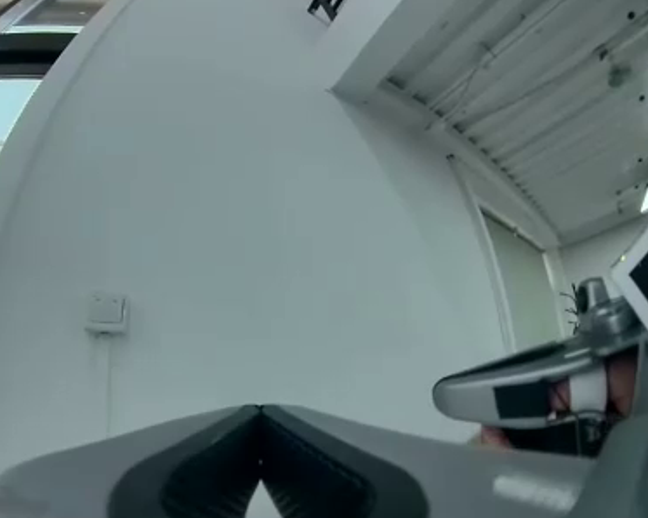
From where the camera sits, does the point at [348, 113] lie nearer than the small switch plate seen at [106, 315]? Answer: no
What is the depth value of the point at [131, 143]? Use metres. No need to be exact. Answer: Looks like 0.56 metres.
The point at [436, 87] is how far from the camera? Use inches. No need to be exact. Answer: 62 inches, roughly.
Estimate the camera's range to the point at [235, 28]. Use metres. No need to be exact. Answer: It's 1.08 metres away.
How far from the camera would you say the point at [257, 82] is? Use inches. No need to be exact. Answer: The depth is 38 inches.
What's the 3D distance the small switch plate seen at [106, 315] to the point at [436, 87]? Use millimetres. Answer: It comes to 2094 millimetres.
